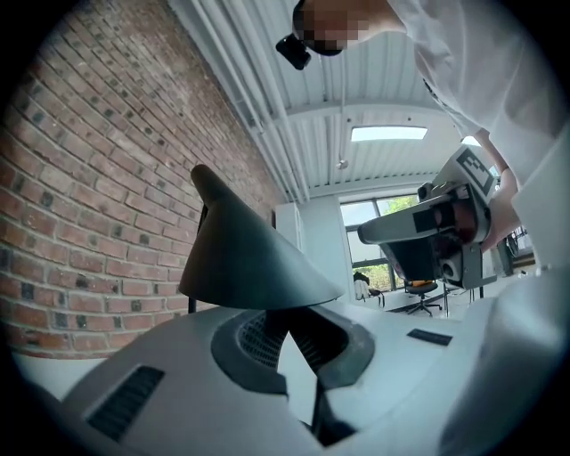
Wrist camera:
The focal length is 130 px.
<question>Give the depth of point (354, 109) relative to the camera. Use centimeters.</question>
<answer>The depth is 119.4 cm.</answer>
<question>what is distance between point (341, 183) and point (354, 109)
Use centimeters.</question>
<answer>Somewhere around 187.6 cm.</answer>
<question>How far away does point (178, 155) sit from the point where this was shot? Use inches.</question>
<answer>Close to 19.9 in.</answer>
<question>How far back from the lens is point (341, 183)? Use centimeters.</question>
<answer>Looks like 296.3 cm.</answer>
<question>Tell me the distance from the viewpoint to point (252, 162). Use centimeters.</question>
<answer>137.8 cm.</answer>
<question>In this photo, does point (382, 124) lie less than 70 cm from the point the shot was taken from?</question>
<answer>no</answer>
